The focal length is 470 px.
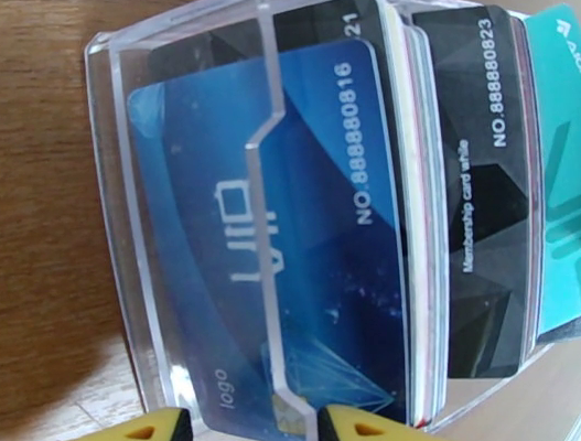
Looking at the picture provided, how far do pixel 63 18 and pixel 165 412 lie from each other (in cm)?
8.9

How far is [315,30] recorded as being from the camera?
6.8cm

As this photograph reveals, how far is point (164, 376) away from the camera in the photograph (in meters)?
0.107

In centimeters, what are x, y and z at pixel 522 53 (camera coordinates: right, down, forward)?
(4.8, -3.3, 8.2)

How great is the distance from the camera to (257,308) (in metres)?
0.083

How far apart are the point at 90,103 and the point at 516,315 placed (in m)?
0.105

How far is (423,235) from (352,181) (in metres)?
0.015

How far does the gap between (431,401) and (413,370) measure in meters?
0.011

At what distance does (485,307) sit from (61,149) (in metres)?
0.097

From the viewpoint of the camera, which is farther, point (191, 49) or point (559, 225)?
point (559, 225)

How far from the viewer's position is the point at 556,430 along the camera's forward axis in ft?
1.245

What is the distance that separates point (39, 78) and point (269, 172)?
0.058 m

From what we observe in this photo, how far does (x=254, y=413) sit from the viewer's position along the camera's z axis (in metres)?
0.091

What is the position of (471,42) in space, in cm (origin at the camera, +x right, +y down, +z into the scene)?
(3.5, -3.3, 7.9)

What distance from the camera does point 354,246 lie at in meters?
0.074

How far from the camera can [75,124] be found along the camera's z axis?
0.094 m

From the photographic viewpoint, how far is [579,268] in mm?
104

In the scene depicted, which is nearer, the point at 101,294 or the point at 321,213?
the point at 321,213

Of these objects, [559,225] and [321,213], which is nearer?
[321,213]

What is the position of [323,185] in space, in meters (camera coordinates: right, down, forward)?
(0.005, -0.005, 0.073)

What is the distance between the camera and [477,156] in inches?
3.26
